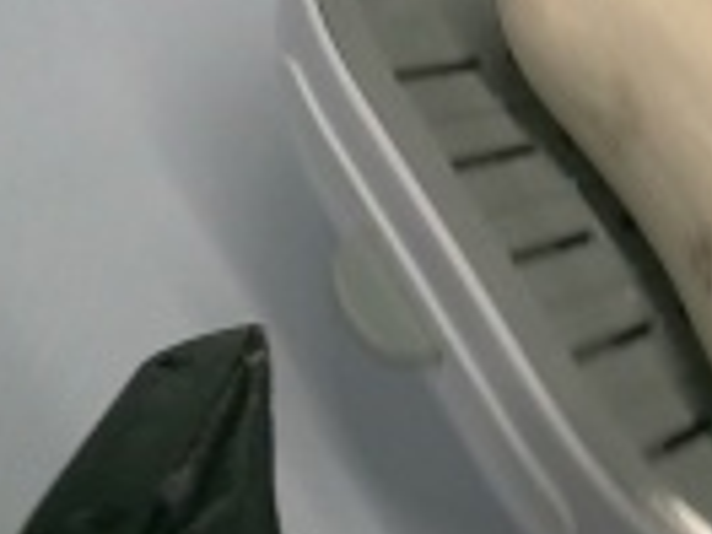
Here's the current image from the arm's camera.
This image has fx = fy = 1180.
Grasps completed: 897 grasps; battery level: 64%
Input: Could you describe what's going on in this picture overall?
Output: A clear-rimmed container or tray sits on a pale bluish-grey surface, with a row of short dark slots along its grey inner edge. A rounded beige object rests inside it at the upper right. A dark, pointed gripper finger reaches in from the bottom left.
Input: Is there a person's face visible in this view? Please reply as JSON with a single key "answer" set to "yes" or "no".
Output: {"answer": "no"}
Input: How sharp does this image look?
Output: It looks rather soft and blurry, with little fine detail.
Input: What is the direct line distance between the point at pixel <326, 110> and the surface at <24, 488>? Tell me briefly.
Output: About 8.3 cm apart.
Input: Which is closest to the camera between the surface at <596, 213> and the surface at <347, 418>? Answer in a sentence.
Output: The surface at <596, 213> sits closer.
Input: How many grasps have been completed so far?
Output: 897 grasps have been completed.
